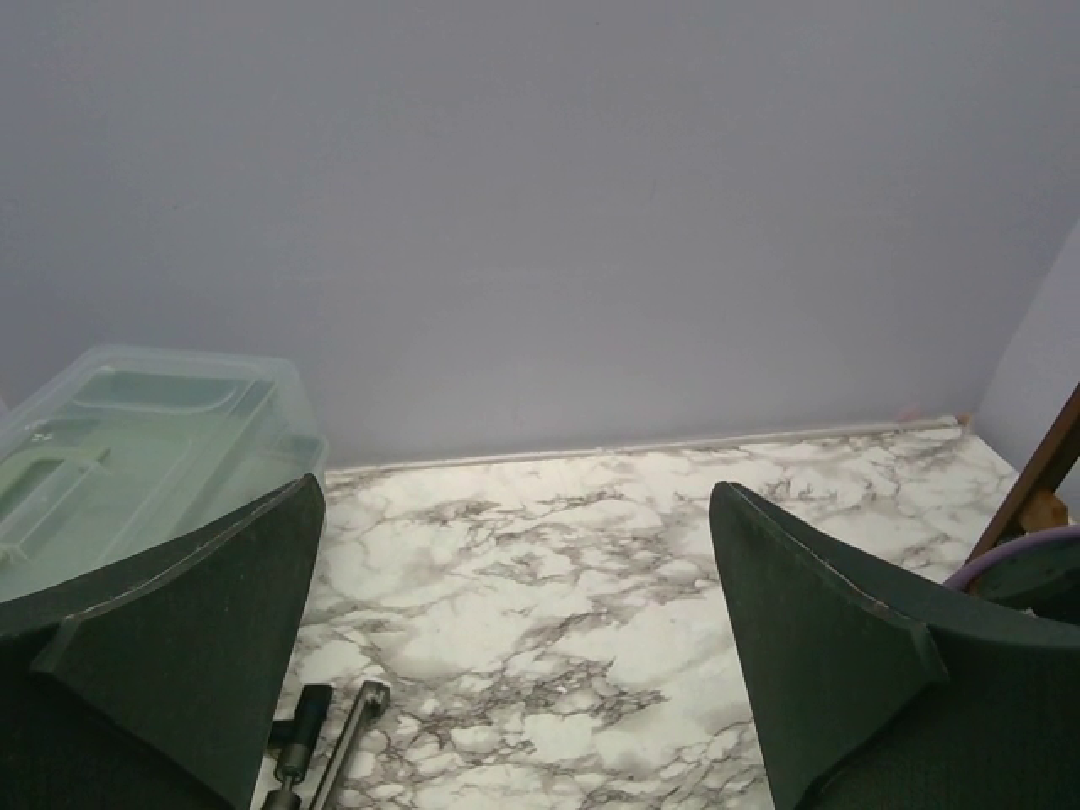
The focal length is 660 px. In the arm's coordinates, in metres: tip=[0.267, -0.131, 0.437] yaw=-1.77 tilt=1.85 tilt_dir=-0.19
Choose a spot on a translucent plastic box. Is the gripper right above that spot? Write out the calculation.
Translucent plastic box: pixel (144, 442)
Where the gripper would land: below the picture
Offset right in the picture ≈ -0.277 m
Offset up in the picture ≈ 0.278 m
Picture right, in the arm's axes = (cos(yaw), sin(yaw)) = (cos(-1.77), sin(-1.77)) = (-0.198, -0.980)
Picture up, in the arm's axes = (-sin(yaw), cos(yaw)) = (0.980, -0.198)
Move = offset right × picture right + offset up × picture up = -0.277 × (-0.198, -0.980) + 0.278 × (0.980, -0.198) = (0.327, 0.216) m
Goal = tip + move = (0.267, -0.131) + (0.327, 0.216) = (0.594, 0.085) m
Length of the move = √(0.327² + 0.216²) = 0.392 m
Lined up (within 0.02 m)? 0.392 ≥ 0.02, so no
